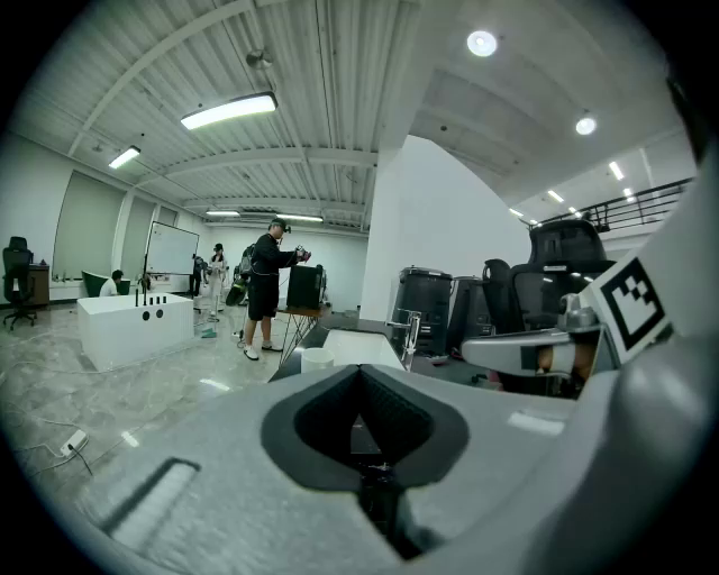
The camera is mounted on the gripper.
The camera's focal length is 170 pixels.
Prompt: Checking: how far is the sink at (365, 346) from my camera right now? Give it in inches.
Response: 29.9 inches.

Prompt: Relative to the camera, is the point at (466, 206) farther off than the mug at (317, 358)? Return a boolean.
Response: True

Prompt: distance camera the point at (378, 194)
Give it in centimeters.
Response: 170.1 centimeters.

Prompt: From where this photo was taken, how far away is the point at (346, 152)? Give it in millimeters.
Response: 2058 millimeters.

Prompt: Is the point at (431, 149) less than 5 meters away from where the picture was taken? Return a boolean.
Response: True

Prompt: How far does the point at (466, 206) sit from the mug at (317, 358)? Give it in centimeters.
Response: 334.3 centimeters.

